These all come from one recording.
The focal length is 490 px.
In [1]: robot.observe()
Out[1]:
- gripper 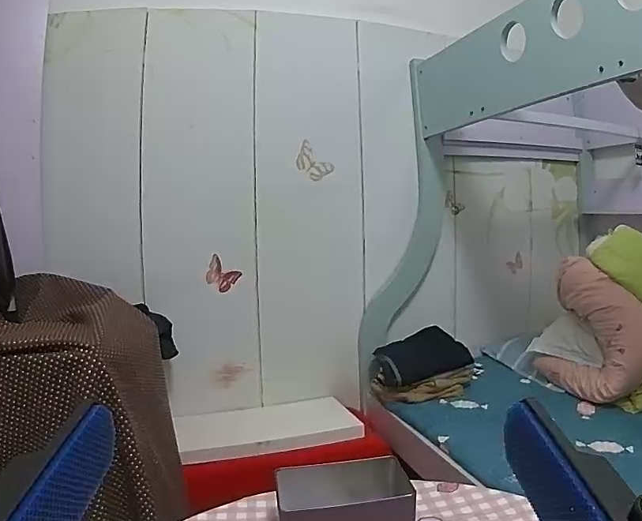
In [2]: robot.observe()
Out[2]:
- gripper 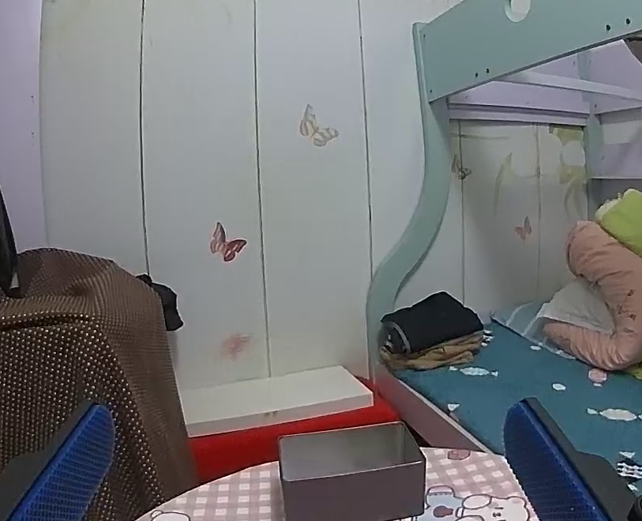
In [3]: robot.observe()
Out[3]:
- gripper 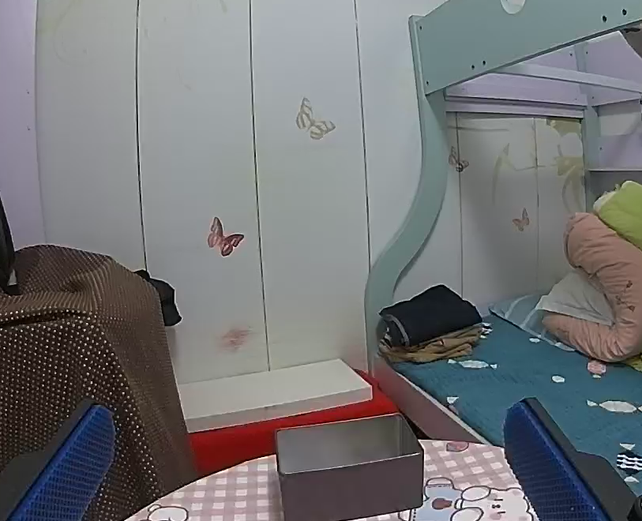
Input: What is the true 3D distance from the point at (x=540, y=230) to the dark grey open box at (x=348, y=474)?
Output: 1.91 m
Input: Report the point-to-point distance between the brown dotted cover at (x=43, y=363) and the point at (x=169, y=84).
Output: 1.10 m
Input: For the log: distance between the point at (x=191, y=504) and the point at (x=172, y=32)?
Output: 1.56 m
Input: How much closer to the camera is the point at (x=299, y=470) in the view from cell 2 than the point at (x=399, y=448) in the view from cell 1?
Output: 1.03 m
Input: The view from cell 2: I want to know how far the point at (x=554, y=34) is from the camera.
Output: 1.06 m
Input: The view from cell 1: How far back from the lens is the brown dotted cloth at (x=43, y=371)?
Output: 0.82 m
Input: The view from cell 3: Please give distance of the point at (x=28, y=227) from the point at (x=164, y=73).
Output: 0.70 m
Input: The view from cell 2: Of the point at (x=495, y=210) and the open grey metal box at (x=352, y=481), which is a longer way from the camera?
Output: the point at (x=495, y=210)
